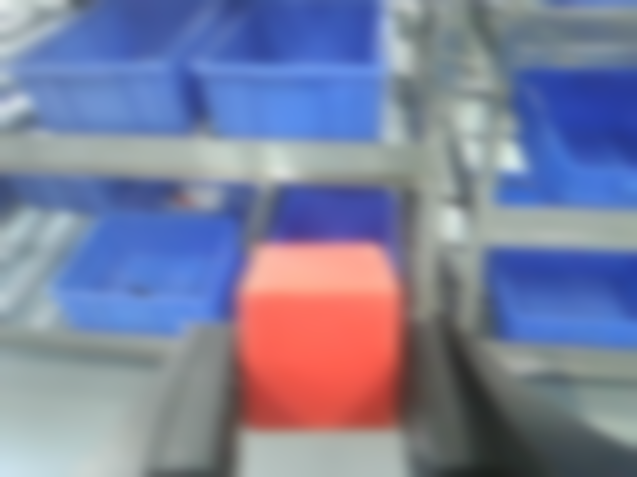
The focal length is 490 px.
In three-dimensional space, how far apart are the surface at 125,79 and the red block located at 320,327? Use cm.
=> 90.5 centimetres
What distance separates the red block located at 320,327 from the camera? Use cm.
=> 9.6 centimetres
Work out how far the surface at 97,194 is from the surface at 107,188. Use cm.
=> 7.3 centimetres
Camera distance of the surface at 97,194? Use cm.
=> 142.7 centimetres
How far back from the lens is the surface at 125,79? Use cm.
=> 88.5 centimetres
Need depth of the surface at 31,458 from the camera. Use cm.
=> 148.3 centimetres
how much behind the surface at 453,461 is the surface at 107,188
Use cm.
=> 130.1 centimetres
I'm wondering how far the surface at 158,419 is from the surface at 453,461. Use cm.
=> 4.6 centimetres
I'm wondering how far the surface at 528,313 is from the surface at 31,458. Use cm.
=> 152.4 centimetres
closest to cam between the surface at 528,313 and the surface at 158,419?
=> the surface at 158,419
